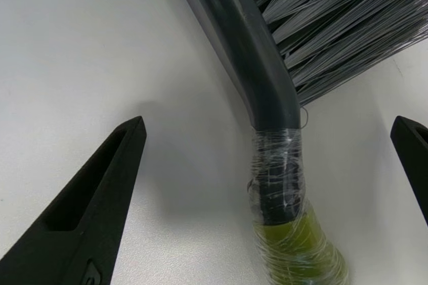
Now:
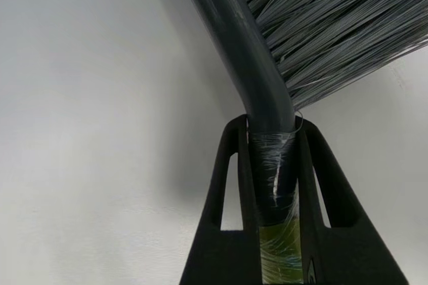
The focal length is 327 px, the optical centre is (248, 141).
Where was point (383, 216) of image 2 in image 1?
[369, 212]
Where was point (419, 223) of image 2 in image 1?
[408, 221]
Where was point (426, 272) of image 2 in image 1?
[413, 273]
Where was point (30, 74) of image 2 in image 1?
out of view
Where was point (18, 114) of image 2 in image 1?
out of view
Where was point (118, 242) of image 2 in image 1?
hidden
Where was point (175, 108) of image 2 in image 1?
[140, 84]
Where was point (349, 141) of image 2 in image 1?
[336, 129]
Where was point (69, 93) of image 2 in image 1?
[15, 61]
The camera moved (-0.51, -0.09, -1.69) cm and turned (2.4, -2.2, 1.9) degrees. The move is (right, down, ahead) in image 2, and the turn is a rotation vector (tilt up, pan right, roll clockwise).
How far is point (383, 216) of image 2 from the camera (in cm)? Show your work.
In image 1: (369, 212)
Lens distortion: small
With the camera's turn undone = (369, 212) rotated by (-2.4, 2.2, -1.9) degrees = (387, 223)
Parallax in y = 223 − 216 = 7 px, too small to triangulate
Depth by eye ≈ 15.2 cm
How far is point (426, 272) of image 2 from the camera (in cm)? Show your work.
In image 1: (413, 273)
Lens distortion: small
With the camera's turn undone = (413, 273) rotated by (-2.4, 2.2, -1.9) degrees = (437, 286)
Parallax in y = 286 − 272 = 14 px
Pixels from centre = 286 − 141 = 145 px
Depth = (focal length × move down − pixels from centre × move ahead) / parallax = (327 × (-0.09) − 145 × (-1.69)) / 14 = (-29.43 − (-245.05)) / 14 = 215.62 / 14 = 15.4 cm
